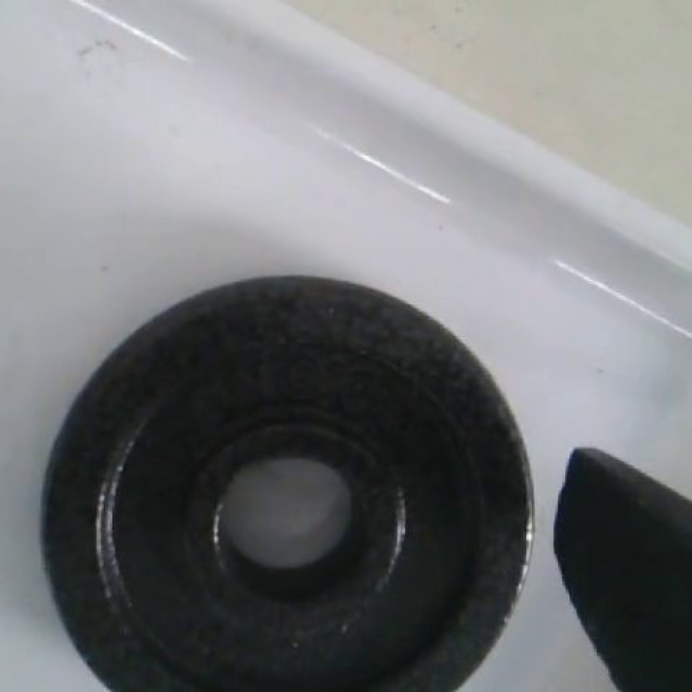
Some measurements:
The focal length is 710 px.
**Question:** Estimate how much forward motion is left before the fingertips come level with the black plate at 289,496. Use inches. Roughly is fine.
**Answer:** Around 1 inch

